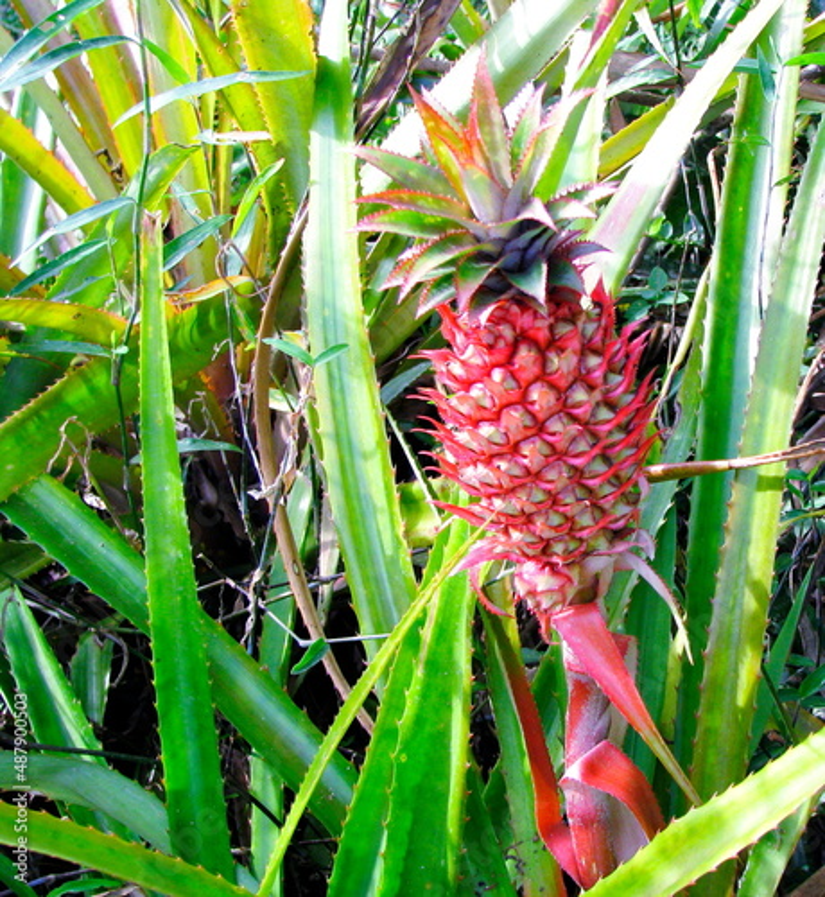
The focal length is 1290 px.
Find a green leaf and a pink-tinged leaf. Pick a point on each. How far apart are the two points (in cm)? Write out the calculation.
Green leaf: pixel (178, 600), depth ~ 67.5 cm
Pink-tinged leaf: pixel (538, 761), depth ~ 63.8 cm
Offset in the image plane ~ 19.9 cm
Depth offset = 67.5 - 63.8 = 3.7 cm
Straight-line distance = sqrt(offset in the image plane**2 + depth offset**2) = sqrt(19.9**2 + 3.7**2) = 20.2 cm
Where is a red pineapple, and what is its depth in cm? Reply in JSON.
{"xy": [538, 431], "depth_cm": 58.0}
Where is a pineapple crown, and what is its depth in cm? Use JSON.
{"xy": [485, 207], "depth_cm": 58.0}
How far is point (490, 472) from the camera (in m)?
0.596
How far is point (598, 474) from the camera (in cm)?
59.4
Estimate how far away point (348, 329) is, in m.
0.750
